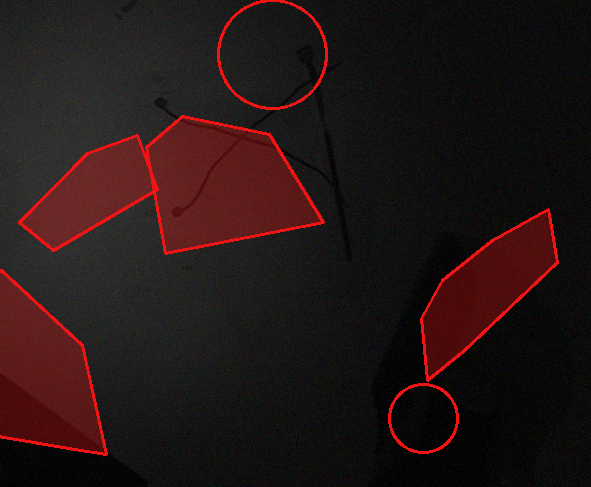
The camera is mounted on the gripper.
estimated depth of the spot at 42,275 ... 0.229 m.
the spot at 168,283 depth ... 0.228 m.
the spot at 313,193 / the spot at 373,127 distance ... 0.037 m.
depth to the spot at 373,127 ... 0.209 m.
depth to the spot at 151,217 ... 0.220 m.
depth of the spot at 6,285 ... 0.231 m.
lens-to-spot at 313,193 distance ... 0.216 m.
